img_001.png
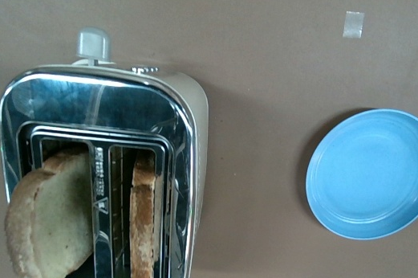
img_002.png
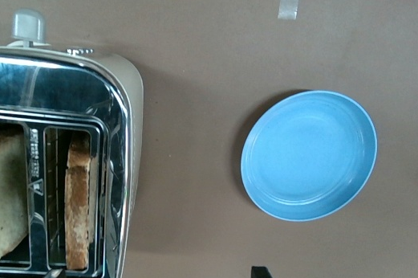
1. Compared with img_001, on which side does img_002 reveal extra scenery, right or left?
right
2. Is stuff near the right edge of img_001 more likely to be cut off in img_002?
no
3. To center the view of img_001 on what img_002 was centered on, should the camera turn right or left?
right
